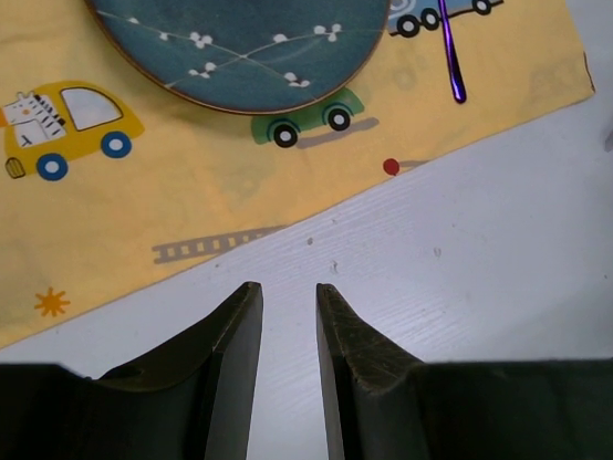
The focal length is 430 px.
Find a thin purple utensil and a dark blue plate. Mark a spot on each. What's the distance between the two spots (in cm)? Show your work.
Thin purple utensil: pixel (453, 63), depth ≈ 35.6 cm
Dark blue plate: pixel (251, 43), depth ≈ 30.4 cm
Gap in the image plane ≈ 16.0 cm
Depth gap = 35.6 − 30.4 = 5.2 cm
Distance = √(gap in the image plane² + depth gap²) = √(16.0² + 5.2²) = 16.8 cm
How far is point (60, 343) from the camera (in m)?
0.277
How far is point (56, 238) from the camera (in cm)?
27.6
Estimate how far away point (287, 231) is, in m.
0.318
